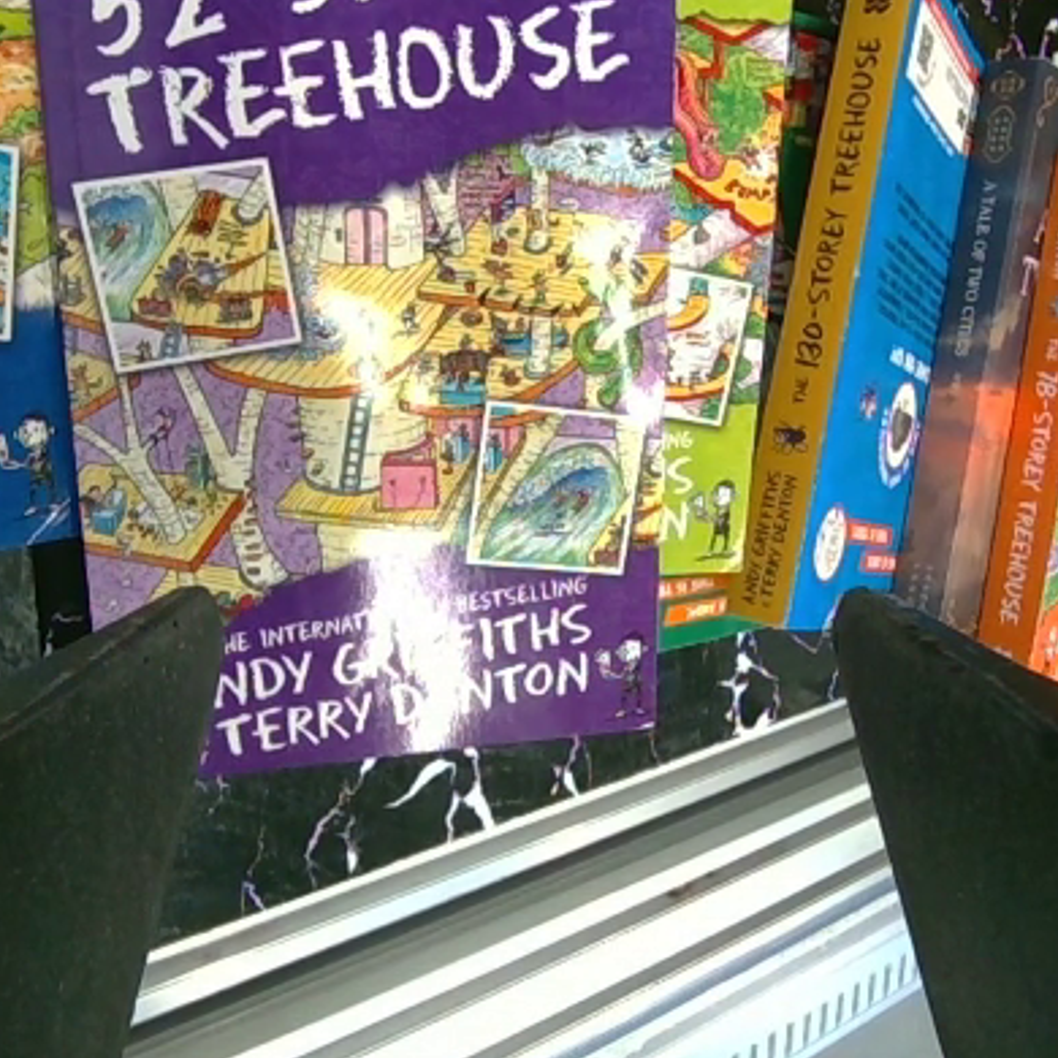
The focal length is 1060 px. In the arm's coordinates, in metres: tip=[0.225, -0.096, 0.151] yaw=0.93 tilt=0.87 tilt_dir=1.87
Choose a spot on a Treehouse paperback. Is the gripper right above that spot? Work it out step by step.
Treehouse paperback: at (362, 90)
Going straight down, the gripper lands at: (274, 479)
Gap right in the image ≈ 0.019 m
Gap up in the image ≈ 0.082 m
Image right, in the arm's axes = (cos(yaw), sin(yaw)) = (cos(0.93), sin(0.93)) = (0.598, 0.802)
Image up, in the arm's axes = (-sin(yaw), cos(yaw)) = (-0.802, 0.598)
Move = gap right × image right + gap up × image up = 0.019 × (0.598, 0.802) + 0.082 × (-0.802, 0.598) = (-0.054, 0.064) m
Goal = tip + move = (0.225, -0.096) + (-0.054, 0.064) = (0.171, -0.032) m
Distance to move = √((-0.054)² + 0.064²) = 0.084 m
Lined up (within 0.02 m)? 0.084 ≥ 0.02, so no
